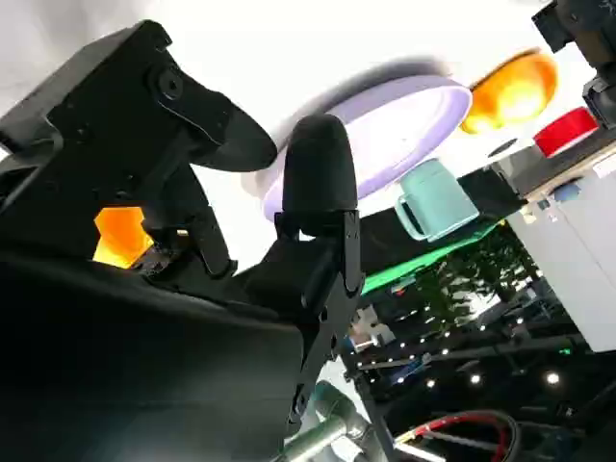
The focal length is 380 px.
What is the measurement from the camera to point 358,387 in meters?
0.852

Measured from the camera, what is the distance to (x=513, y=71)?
1.068 feet

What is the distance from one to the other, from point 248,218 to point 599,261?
8.246ft

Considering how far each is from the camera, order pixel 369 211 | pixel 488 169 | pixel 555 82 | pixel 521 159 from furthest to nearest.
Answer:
pixel 521 159
pixel 488 169
pixel 369 211
pixel 555 82

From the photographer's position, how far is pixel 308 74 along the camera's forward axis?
20.7 cm

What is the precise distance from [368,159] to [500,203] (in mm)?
940

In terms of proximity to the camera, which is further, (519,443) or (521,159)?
(519,443)

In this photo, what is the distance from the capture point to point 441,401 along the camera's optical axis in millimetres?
4840

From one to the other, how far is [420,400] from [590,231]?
3645mm

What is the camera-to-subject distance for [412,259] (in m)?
1.009

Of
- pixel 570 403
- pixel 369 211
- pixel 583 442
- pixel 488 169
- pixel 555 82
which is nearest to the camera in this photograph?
pixel 555 82

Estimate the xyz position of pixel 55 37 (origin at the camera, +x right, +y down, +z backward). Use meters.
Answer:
(-0.084, -0.066, -0.124)

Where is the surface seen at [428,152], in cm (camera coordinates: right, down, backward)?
(12.1, -8.2, -37.7)

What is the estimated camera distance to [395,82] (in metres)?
0.238

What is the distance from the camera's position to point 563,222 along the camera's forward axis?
2.254m

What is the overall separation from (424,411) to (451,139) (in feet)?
17.411

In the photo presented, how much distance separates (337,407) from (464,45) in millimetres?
1305

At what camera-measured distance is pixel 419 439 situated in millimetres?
4827

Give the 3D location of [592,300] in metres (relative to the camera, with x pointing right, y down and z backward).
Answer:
(1.765, 0.412, -2.319)

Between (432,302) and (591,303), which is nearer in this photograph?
(591,303)

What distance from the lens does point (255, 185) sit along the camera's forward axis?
31.1cm

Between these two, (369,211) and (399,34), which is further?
(369,211)

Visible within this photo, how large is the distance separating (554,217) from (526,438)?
244.0 cm
